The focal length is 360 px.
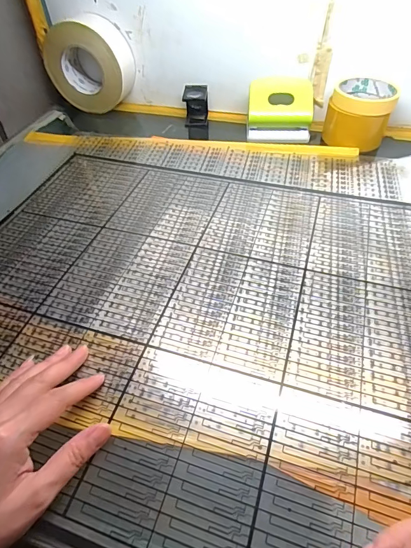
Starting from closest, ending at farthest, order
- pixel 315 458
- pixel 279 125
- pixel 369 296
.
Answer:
pixel 315 458
pixel 369 296
pixel 279 125

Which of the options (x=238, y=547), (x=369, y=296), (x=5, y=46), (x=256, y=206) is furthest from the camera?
(x=5, y=46)

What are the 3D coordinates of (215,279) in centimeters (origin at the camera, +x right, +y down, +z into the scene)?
(1.0, 0.6, 37.6)

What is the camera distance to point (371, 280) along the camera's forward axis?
370mm

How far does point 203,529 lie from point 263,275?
0.747 ft

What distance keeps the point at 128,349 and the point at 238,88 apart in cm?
51.1

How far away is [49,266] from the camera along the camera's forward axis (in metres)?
0.397

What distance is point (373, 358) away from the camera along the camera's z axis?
30.8cm

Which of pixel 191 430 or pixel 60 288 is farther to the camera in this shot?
pixel 60 288

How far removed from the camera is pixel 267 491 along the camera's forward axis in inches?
9.64

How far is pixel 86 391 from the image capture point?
0.280 metres

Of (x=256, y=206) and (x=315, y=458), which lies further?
(x=256, y=206)

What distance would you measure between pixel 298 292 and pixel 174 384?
0.154m

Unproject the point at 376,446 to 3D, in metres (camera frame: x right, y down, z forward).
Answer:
(0.124, 0.125, 0.260)

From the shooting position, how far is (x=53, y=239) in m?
0.430

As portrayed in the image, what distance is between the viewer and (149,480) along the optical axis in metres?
0.251

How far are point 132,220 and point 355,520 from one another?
36.5 cm

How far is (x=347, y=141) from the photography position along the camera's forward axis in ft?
1.820

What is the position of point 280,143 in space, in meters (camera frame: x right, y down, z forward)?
(0.120, -0.208, 0.571)

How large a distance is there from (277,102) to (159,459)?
0.522 m

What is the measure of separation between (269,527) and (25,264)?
0.344 metres

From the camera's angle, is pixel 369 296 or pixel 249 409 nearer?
pixel 249 409

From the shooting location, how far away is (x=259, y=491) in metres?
0.245
